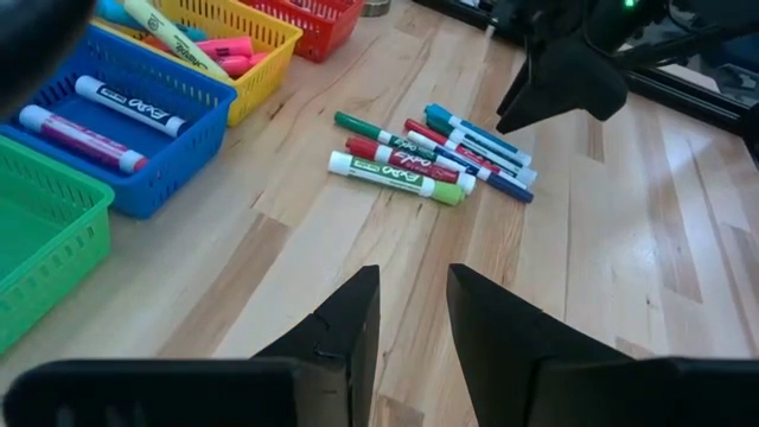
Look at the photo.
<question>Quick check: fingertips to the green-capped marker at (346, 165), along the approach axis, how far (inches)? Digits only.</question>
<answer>8.9</answer>
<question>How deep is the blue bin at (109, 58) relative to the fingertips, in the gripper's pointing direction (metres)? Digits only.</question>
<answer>0.229</answer>
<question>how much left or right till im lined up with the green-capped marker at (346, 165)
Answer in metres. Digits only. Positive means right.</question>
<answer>-0.041</answer>
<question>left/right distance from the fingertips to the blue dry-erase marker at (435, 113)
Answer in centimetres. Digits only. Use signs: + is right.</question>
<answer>4.4</answer>
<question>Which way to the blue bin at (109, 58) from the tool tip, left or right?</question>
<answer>left</answer>
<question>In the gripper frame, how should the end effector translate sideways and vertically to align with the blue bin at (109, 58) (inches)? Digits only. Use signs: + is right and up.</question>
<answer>[-9.0, 2.8]</answer>
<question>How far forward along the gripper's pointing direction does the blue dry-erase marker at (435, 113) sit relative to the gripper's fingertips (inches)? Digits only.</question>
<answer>12.3</answer>
